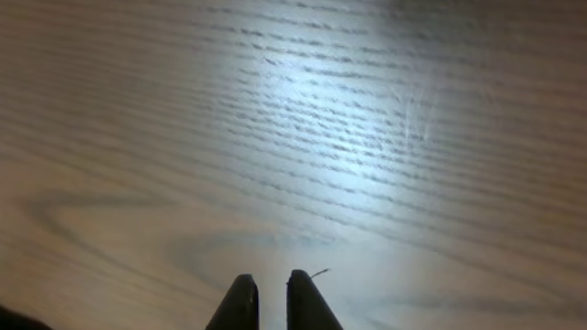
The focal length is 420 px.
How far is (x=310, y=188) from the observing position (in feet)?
0.57

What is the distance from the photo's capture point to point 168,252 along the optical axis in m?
0.23

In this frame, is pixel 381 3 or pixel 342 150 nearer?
pixel 381 3

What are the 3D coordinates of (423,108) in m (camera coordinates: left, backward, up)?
(-0.043, -0.139, 0.019)

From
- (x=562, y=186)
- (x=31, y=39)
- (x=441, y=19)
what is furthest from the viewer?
(x=31, y=39)

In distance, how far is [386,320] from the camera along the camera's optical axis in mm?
212

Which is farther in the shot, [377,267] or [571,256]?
[377,267]

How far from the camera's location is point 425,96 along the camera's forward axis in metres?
0.14

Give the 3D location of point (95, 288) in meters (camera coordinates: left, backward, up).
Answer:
(0.136, -0.279, -0.085)

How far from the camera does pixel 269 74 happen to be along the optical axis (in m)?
0.15

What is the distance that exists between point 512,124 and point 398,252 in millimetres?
73

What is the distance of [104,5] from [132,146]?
6.4 cm

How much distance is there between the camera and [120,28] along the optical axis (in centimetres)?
15.1

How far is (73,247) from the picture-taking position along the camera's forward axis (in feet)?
0.83

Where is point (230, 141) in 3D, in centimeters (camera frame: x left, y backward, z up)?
(2.6, -17.0, 1.0)

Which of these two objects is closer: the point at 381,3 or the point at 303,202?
the point at 381,3

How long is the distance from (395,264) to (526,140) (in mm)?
77

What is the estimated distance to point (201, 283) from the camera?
238 mm

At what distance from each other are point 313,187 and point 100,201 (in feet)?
0.40

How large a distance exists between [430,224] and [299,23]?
0.09 m

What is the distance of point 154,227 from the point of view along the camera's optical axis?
218 mm

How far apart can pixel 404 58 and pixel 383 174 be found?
0.05 m

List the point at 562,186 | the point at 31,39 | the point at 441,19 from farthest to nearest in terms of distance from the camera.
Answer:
the point at 31,39
the point at 562,186
the point at 441,19
